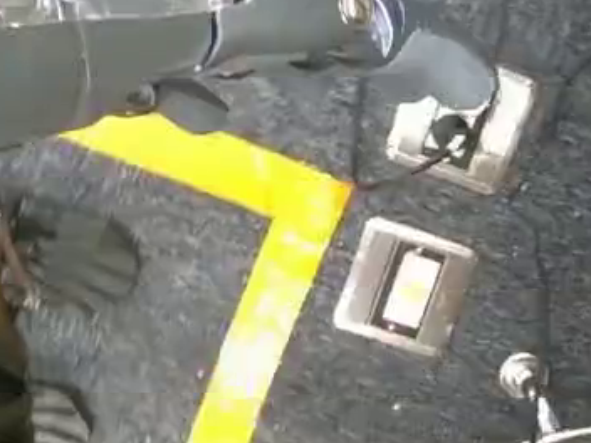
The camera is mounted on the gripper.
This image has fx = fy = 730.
How far is the spot at pixel column 264, row 166 from me, looking through this camera?
A) 1.410 metres B) 0.723 metres C) 2.751 metres D) 5.368 metres
B)
Judging from the image, how far is the spot at pixel column 113, row 291 from the spot at pixel column 328, row 119?
A) 0.272 metres B) 0.848 metres C) 0.481 metres
A)
Estimate the true distance between the spot at pixel column 57, row 287 and the spot at pixel column 457, row 302.
A) 0.398 metres B) 0.194 metres
A)
What's the depth of the spot at pixel column 460, row 442 in this frame?
A) 0.422 metres B) 0.747 metres
B)
dist the spot at pixel column 460, row 442 to the spot at pixel column 91, row 284?
A) 0.410 metres B) 0.286 metres
A)
Estimate the camera's range to the spot at pixel column 91, row 284.
A) 0.382 metres B) 0.728 metres C) 0.201 metres
B)
Checking: how far is the spot at pixel column 113, row 291 from my camera right now?
A) 1.320 metres B) 0.730 metres C) 2.385 metres
B)
